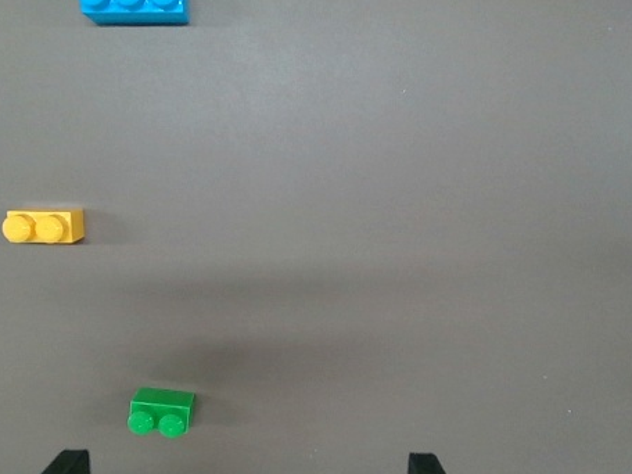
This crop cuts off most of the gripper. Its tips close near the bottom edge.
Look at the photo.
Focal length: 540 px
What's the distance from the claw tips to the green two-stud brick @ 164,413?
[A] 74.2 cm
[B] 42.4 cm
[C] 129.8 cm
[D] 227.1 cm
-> B
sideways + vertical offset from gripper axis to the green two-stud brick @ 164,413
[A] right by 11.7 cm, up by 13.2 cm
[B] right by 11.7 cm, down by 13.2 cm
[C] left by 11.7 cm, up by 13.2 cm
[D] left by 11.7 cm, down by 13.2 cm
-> D
